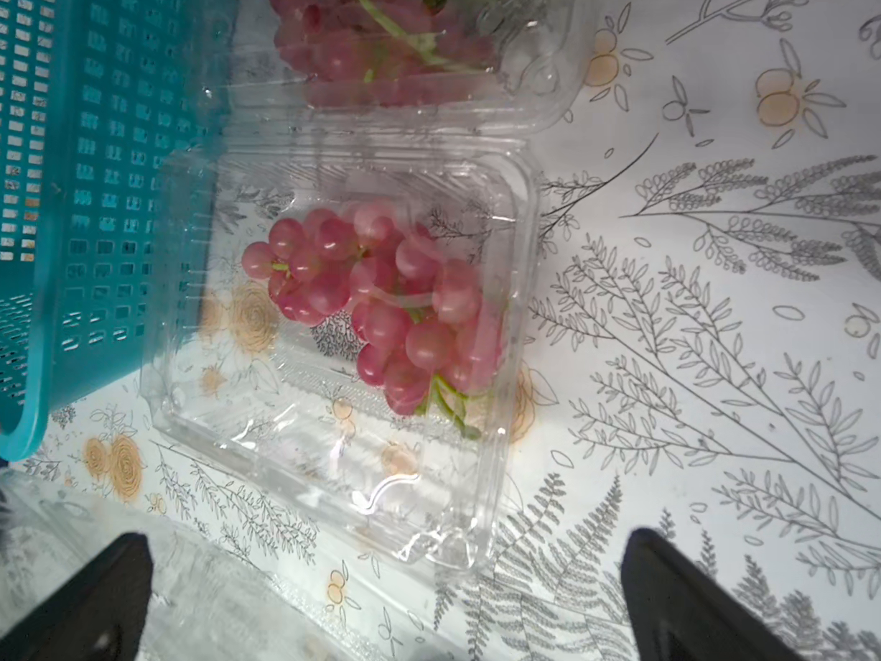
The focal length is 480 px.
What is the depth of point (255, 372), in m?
0.285
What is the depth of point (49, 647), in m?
0.070
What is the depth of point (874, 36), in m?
0.144
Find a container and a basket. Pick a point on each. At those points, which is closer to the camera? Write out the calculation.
Container: at (256, 389), depth ~ 28.4 cm
Basket: at (36, 2), depth ~ 38.1 cm
Comparison: 28.4 < 38.1
Closer: container
